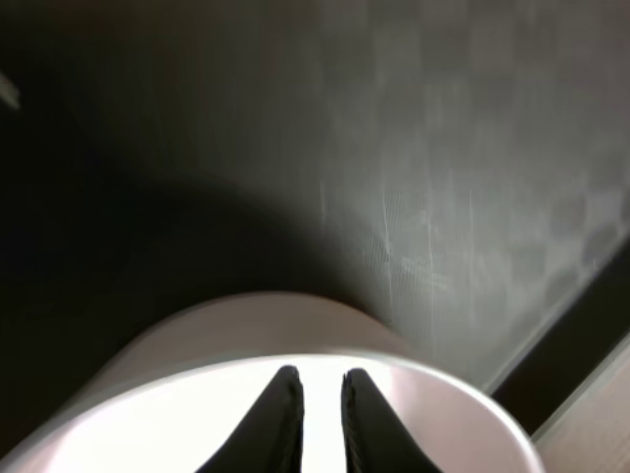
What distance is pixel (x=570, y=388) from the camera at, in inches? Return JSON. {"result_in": 5.8}
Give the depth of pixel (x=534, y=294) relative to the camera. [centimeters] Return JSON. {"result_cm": 13.2}
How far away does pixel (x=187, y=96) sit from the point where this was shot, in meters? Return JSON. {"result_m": 0.096}
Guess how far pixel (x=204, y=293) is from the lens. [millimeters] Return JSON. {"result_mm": 111}
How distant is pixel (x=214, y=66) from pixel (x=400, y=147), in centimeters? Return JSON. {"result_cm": 4.9}
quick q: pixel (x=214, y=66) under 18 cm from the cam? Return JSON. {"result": true}
